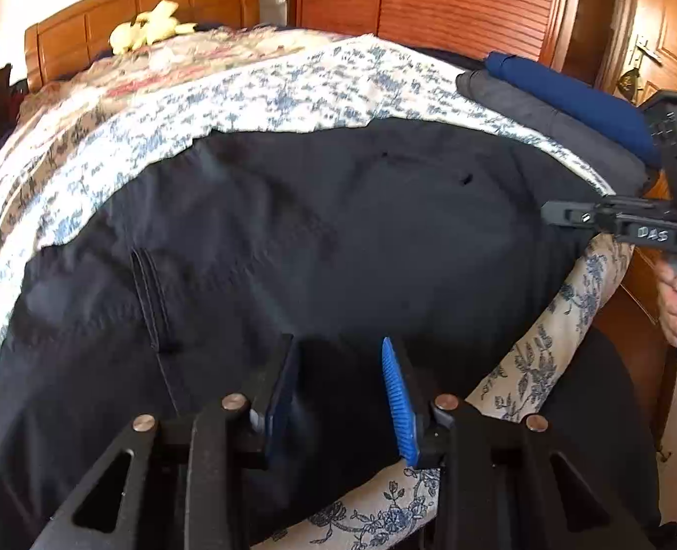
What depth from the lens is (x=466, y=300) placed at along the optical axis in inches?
6.49

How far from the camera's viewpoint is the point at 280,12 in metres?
1.43

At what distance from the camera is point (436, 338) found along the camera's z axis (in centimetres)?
15.1

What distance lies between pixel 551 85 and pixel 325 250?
1.471 ft

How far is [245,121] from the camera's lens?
1.299 ft

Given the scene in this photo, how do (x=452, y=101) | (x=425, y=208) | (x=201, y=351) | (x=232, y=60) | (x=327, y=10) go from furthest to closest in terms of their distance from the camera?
(x=327, y=10) > (x=232, y=60) > (x=452, y=101) > (x=425, y=208) > (x=201, y=351)

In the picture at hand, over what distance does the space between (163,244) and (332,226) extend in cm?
11.4

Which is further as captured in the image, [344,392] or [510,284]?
[510,284]

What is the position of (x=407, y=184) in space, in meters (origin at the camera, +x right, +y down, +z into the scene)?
(0.055, -0.072, 0.231)

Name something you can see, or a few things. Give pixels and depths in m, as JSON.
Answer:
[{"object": "large black garment", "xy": [266, 244], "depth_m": 0.181}]

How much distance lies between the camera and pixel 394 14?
2.562 feet

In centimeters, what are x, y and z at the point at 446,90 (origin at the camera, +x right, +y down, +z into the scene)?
(21.4, -36.7, 50.2)

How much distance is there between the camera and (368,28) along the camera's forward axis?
2.989 feet

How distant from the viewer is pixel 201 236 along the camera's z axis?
18.1cm

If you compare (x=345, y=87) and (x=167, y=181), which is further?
(x=345, y=87)

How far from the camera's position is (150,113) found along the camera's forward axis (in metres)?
0.46

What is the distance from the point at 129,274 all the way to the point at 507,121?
54.8 centimetres

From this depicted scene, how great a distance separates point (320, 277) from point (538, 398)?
17.2cm
